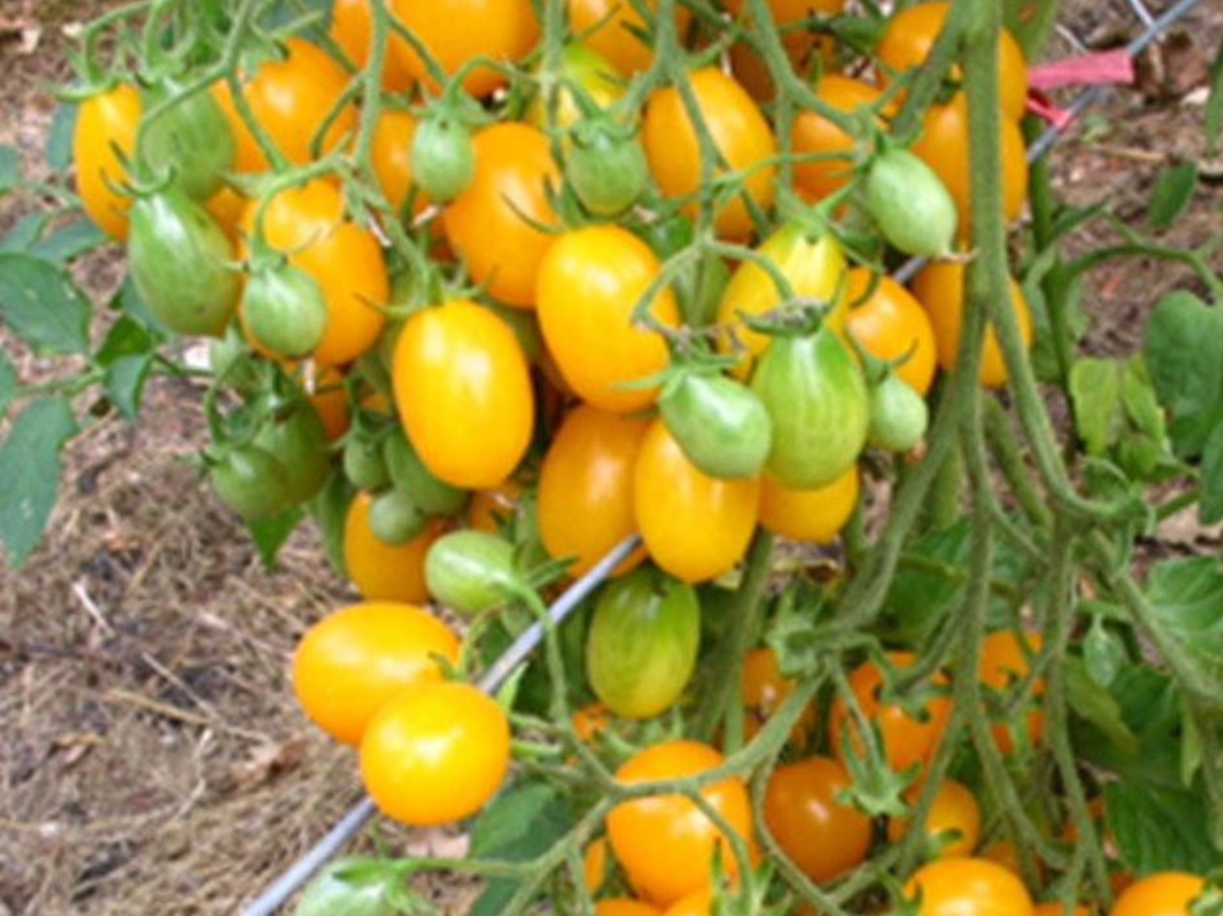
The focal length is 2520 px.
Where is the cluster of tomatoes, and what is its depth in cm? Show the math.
Location: (551, 251)
Opposite edges: (131, 259), (1017, 205)
Size in the image = √((1017 - 131)² + (259 - 205)²) = 888 px
True size ≈ 20.1 cm
Distance = focal length · true size / size in the image = 2520 · 20.1 / 888 = 57.0 cm
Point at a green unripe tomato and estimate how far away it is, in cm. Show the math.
Location: (811, 407)
Opposite edges: (809, 333), (817, 489)
Size in the image = √((817 - 809)² + (489 - 333)²) = 156 px
True size ≈ 3.3 cm
Distance = focal length · true size / size in the image = 2520 · 3.3 / 156 = 53.3 cm
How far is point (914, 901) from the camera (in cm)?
63.2
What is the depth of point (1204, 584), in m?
0.680
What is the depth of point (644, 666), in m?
0.613
